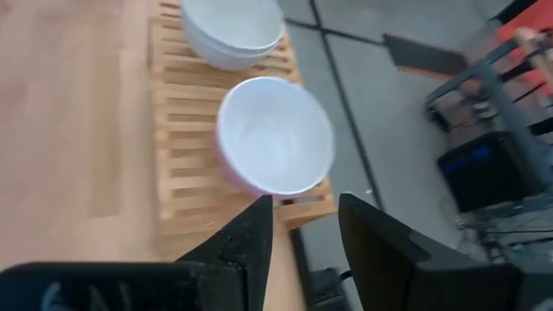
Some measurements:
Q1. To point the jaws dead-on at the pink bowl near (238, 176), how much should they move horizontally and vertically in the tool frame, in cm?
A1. left: 5 cm, down: 7 cm

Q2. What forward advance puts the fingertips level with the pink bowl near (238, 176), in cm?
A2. around 18 cm

